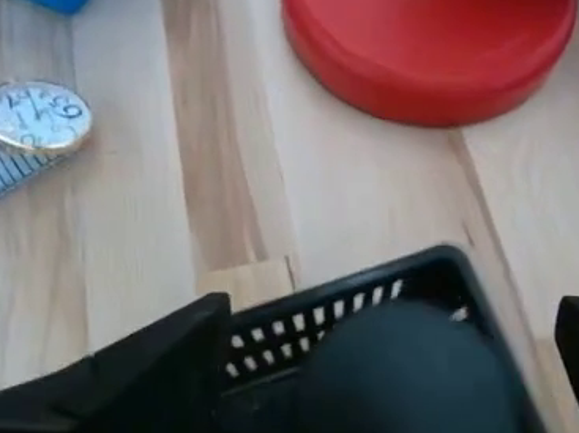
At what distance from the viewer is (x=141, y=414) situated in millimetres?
72

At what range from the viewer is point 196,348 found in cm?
9.0

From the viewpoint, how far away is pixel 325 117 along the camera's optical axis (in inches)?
9.65

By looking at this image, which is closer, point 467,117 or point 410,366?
point 410,366

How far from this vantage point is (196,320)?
3.64 inches

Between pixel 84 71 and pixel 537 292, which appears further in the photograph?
pixel 84 71

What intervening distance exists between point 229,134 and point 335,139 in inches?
1.93

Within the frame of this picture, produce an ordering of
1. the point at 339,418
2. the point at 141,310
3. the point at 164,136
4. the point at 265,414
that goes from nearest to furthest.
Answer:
the point at 339,418
the point at 265,414
the point at 141,310
the point at 164,136

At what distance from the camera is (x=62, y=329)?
0.697 feet

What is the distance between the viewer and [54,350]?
0.688ft

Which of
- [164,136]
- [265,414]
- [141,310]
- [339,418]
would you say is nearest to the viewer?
[339,418]

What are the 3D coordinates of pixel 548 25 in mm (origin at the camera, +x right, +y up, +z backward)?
(120, 89, -228)

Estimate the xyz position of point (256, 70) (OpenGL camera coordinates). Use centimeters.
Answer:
(-1.5, 7.2, -25.7)

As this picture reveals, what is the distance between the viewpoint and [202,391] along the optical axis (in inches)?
3.64

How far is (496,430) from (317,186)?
15.0cm

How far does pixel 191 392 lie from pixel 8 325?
0.158 meters

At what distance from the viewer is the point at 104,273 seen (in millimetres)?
221

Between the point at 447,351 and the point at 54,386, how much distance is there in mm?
69

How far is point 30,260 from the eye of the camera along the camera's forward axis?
0.224 metres

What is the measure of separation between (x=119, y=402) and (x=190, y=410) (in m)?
0.023

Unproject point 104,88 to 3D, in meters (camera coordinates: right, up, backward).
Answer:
(-0.086, 0.060, -0.256)

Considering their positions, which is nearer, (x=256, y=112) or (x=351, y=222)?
(x=351, y=222)

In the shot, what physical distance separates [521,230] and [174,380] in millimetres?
184
